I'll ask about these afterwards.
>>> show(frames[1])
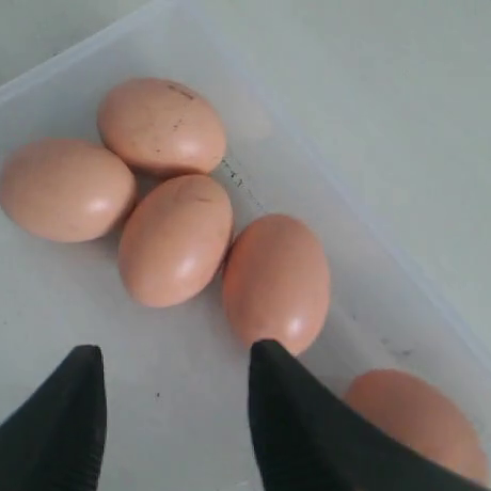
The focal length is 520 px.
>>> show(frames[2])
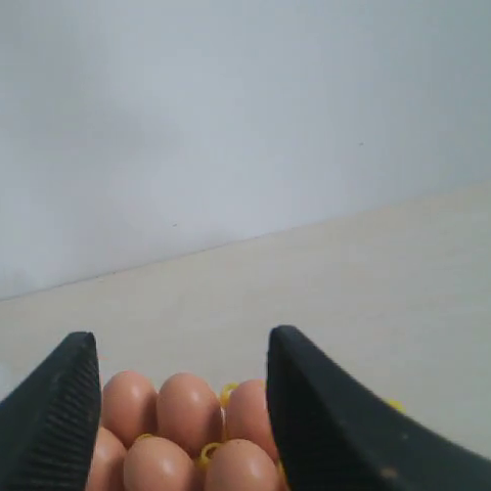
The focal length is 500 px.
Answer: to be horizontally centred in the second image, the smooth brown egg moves right.
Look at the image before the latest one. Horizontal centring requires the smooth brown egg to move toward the left.
